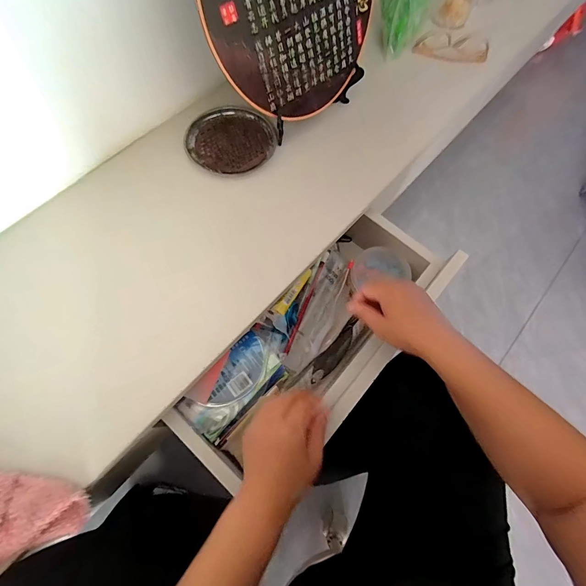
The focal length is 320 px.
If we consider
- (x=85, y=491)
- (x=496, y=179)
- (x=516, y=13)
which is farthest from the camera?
(x=496, y=179)

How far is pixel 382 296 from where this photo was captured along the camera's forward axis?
37.1cm

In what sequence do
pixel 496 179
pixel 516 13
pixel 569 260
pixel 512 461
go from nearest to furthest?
pixel 512 461 < pixel 516 13 < pixel 569 260 < pixel 496 179

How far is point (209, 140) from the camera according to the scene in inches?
21.44

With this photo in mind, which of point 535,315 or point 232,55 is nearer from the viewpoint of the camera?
point 232,55

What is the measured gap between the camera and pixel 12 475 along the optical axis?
0.35m

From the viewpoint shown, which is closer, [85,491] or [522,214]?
[85,491]

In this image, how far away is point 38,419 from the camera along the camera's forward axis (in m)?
0.40

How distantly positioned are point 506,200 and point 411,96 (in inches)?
27.93

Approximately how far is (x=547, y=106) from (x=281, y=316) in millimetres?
1839

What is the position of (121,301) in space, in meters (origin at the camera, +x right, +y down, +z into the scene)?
(-0.275, 0.013, 0.507)

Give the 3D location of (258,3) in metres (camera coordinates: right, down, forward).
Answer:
(-0.044, -0.364, 0.399)

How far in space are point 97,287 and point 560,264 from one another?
1.37 m

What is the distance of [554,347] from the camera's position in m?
0.97

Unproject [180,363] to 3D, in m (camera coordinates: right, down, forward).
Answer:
(-0.194, 0.122, 0.546)

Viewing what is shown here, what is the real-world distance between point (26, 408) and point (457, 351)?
0.53 meters

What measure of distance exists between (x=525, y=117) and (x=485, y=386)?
178.1 cm

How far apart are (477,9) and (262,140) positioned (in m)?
0.70

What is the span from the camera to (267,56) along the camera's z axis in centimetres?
43.9

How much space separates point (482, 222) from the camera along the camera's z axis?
113.8 centimetres

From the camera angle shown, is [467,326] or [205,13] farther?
[467,326]

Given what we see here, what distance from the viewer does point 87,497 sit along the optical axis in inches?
13.77

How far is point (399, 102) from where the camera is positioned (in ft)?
2.42
